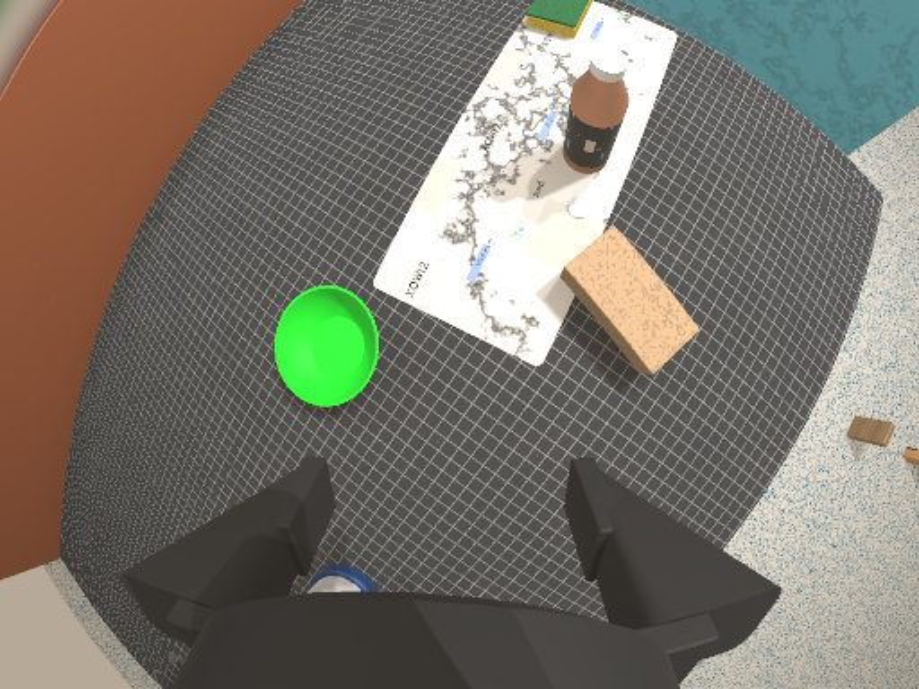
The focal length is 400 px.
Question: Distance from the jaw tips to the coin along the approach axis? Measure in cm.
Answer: 34.4 cm.

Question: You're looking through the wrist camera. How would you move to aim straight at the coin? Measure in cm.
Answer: Right: 12.6 cm, then up: 8.8 cm.

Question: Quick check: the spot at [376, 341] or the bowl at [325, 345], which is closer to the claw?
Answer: The spot at [376, 341].

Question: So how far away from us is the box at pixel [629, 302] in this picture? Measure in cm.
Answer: 34.6 cm.

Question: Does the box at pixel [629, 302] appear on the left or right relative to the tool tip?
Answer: Right.

